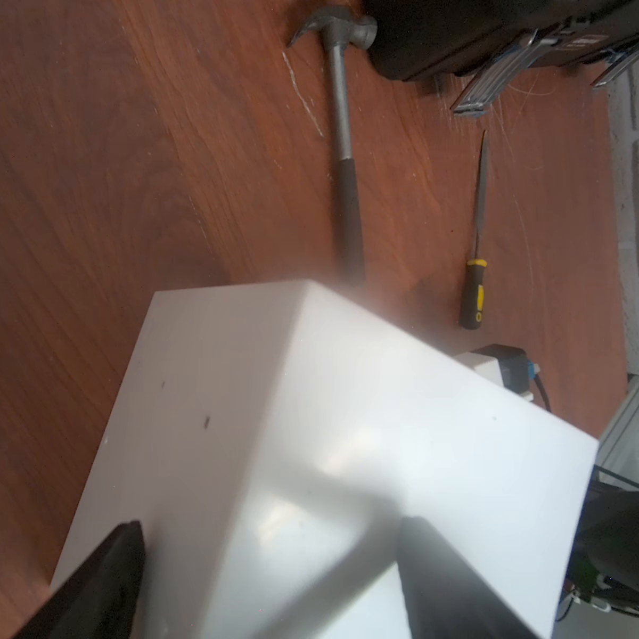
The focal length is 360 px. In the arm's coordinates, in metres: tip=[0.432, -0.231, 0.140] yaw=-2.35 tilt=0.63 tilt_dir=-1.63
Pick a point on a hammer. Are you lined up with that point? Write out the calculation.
Hammer: at (342, 32)
Where the gripper would land if lowered straight down: (274, 527)
Gap right in the picture ≈ 0.112 m
Gap up in the picture ≈ 0.216 m
Picture right, in the arm's axes = (cos(yaw), sin(yaw)) = (cos(-2.35), sin(-2.35)) = (-0.703, -0.711)
Picture up, in the arm's axes = (-sin(yaw), cos(yaw)) = (0.711, -0.703)
Move = gap right × picture right + gap up × picture up = 0.112 × (-0.703, -0.711) + 0.216 × (0.711, -0.703) = (0.075, -0.231) m
Target = tip + move = (0.432, -0.231) + (0.075, -0.231) = (0.507, -0.462) m
Distance to move = √(0.075² + (-0.231)²) = 0.243 m
Lined up (within 0.02 m)? 0.243 ≥ 0.02, so no
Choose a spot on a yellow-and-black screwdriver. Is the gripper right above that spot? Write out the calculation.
Yellow-and-black screwdriver: at (470, 318)
Where the gripper would land if lowered straight down: (274, 527)
Gap right in the picture ≈ 0.277 m
Gap up in the picture ≈ 0.039 m
Picture right, in the arm's axes = (cos(yaw), sin(yaw)) = (cos(-2.35), sin(-2.35)) = (-0.703, -0.711)
Picture up, in the arm's axes = (-sin(yaw), cos(yaw)) = (0.711, -0.703)
Move = gap right × picture right + gap up × picture up = 0.277 × (-0.703, -0.711) + 0.039 × (0.711, -0.703) = (-0.167, -0.224) m
Target = tip + move = (0.432, -0.231) + (-0.167, -0.224) = (0.265, -0.455) m
Distance to move = √((-0.167)² + (-0.224)²) = 0.279 m
Lined up (within 0.02 m)? 0.279 ≥ 0.02, so no
